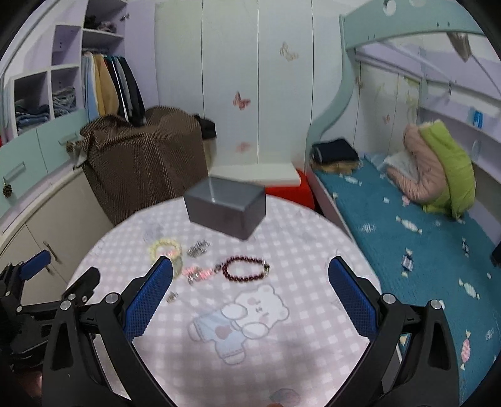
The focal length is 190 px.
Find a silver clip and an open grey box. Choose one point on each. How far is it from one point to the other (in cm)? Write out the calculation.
Silver clip: at (198, 248), depth ≈ 33.7 cm
Open grey box: at (225, 207), depth ≈ 32.7 cm
Gap across the image ≈ 9.2 cm
Depth gap = 33.7 - 32.7 = 1.0 cm
Distance = √(gap across the image² + depth gap²) = √(9.2² + 1.0²) = 9.3 cm
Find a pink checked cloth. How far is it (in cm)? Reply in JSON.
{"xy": [313, 250], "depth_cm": 31.9}
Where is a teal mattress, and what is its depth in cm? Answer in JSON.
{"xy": [407, 238], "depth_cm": 66.6}
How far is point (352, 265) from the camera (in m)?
0.279
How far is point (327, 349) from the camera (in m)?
0.172
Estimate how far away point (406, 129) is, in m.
0.959
